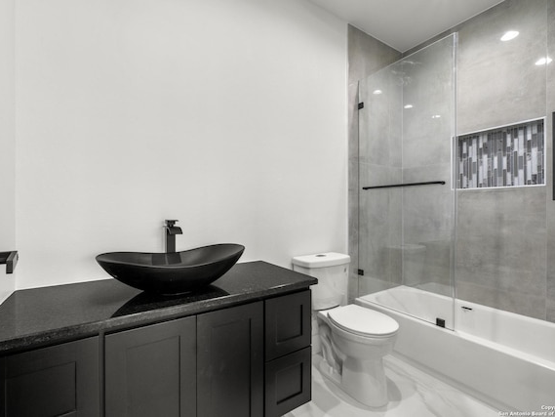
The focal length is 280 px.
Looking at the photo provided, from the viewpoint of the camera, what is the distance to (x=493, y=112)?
7.33ft

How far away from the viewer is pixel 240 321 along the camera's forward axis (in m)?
1.22

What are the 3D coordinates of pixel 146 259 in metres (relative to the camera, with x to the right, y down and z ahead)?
(-0.67, 0.26, 1.42)

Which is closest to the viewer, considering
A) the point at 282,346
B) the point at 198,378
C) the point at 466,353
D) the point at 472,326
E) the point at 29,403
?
the point at 29,403

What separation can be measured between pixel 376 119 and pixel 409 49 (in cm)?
96

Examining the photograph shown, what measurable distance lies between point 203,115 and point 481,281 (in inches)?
96.4

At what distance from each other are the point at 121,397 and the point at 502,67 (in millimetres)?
3084

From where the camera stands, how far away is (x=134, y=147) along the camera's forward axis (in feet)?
4.75

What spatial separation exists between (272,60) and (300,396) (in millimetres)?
2074

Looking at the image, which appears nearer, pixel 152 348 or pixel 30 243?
pixel 152 348

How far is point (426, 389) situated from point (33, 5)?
119 inches

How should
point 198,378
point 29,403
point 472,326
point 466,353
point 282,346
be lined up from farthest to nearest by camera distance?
point 472,326 → point 466,353 → point 282,346 → point 198,378 → point 29,403

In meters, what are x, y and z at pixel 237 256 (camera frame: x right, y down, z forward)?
(-0.19, 0.22, 1.31)

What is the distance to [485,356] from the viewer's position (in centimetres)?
177

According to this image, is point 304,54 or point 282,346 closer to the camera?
point 282,346

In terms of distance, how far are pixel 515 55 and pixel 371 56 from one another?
104 cm

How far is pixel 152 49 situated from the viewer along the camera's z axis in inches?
59.1

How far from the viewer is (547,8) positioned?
1932 mm

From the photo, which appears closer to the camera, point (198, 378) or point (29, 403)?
point (29, 403)

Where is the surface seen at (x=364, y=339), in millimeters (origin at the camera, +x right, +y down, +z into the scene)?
(511, 772, 1669)

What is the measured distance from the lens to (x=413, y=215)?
2373mm

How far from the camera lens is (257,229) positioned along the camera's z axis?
1895mm

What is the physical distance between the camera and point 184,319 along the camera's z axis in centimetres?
109
